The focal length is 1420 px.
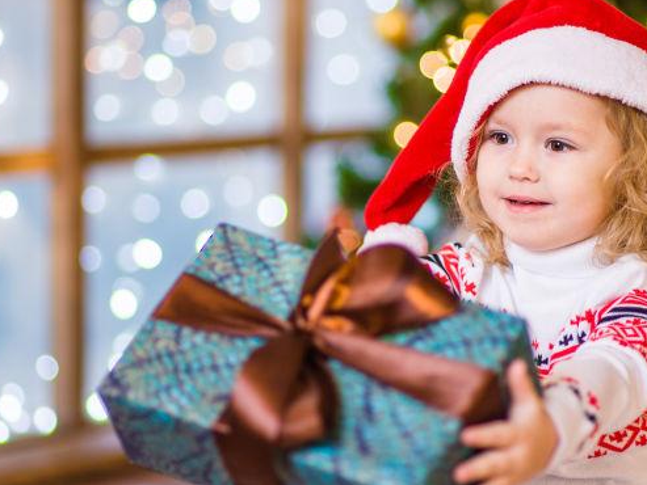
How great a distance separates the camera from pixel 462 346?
1.22 m

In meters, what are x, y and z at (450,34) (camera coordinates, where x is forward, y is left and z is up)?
(3.31, -0.30, 0.49)

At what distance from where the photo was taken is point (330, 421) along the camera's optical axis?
1.21m

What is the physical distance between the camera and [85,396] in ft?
11.3

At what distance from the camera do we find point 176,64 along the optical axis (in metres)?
3.57

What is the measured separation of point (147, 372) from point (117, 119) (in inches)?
86.7

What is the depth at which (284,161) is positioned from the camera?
12.9 feet

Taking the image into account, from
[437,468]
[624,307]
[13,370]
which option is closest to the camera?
[437,468]

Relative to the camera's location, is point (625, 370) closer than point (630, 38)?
Yes

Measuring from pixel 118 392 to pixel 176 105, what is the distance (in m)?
2.35

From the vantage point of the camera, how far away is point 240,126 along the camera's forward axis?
382 centimetres

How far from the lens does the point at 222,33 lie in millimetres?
3706

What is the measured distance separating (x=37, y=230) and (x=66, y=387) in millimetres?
394

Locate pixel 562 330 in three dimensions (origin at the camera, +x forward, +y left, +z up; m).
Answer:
(1.52, -0.26, -0.09)

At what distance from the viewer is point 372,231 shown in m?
1.75

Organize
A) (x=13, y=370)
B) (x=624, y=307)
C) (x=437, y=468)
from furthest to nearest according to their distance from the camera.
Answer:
(x=13, y=370)
(x=624, y=307)
(x=437, y=468)

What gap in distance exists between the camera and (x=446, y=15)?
11.5 feet

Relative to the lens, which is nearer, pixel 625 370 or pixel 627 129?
pixel 625 370

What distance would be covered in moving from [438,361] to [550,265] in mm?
403

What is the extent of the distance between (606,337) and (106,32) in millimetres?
2240

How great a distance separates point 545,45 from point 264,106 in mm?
2422

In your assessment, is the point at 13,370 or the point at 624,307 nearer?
the point at 624,307

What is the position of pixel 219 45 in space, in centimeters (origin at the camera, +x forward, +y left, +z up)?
(370, 27, 52)
